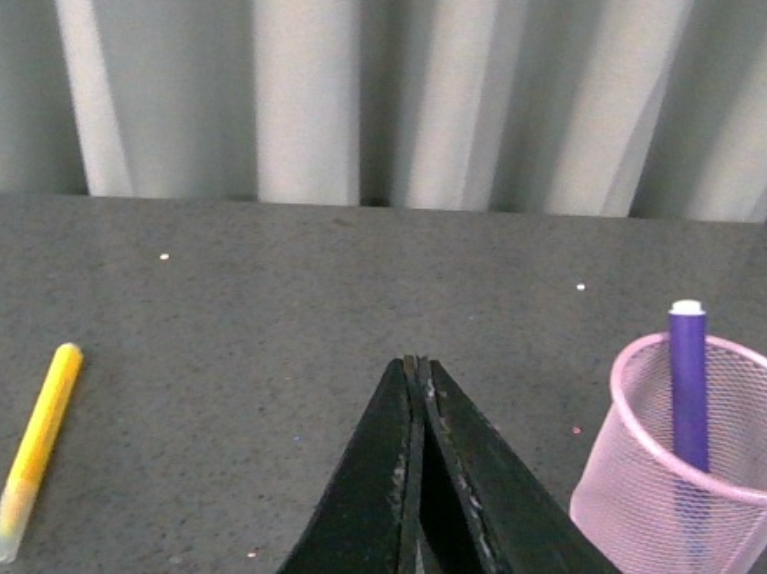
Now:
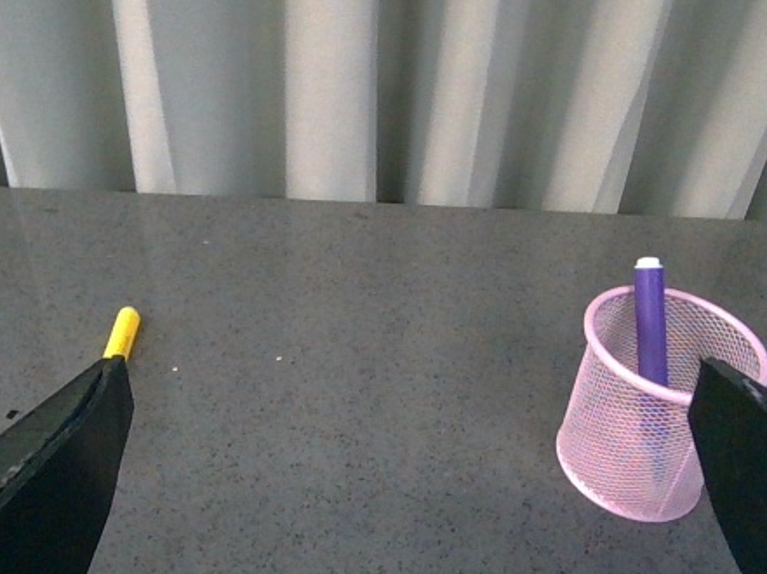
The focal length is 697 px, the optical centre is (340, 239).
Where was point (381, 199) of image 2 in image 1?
[365, 200]
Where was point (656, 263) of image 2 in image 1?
[696, 308]
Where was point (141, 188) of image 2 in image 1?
[93, 190]
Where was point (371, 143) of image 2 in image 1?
[353, 141]
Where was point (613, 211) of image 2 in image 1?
[623, 214]
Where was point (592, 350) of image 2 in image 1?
[618, 415]
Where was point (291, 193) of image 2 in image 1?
[263, 195]
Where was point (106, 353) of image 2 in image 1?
[39, 405]
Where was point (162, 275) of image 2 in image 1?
[112, 299]
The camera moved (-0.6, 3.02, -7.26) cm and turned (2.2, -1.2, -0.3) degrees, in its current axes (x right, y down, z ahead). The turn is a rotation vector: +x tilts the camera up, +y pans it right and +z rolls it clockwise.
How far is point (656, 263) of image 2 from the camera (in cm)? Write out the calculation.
Same point in image 1: (696, 308)
Lens distortion: small
Without the rotation = (696, 308) rotated by (-2.2, 1.2, 0.3) degrees = (716, 338)
Disparity in y = 338 − 263 = 75 px
Pixels from centre = 338 − 239 = 99 px
Depth = (focal length × move down − pixels from centre × move ahead) / disparity = (697 × 3.02 − 99 × (-7.26)) / 75 = (2104.94 − (-718.74)) / 75 = 2823.68 / 75 = 37.6 cm
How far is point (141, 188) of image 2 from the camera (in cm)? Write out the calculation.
Same point in image 1: (93, 190)
Lens distortion: small
Without the rotation = (93, 190) rotated by (-2.2, 1.2, 0.3) degrees = (110, 216)
Disparity in x = 110 − 141 = -31 px
Pixels from centre = 110 − 340 = -230 px
Depth = (focal length × move right − pixels from centre × move ahead) / disparity = (697 × (-0.6) − (-230) × (-7.26)) / (-31) = (-418.2 − 1669.8) / (-31) = -2088 / (-31) = 67.4 cm
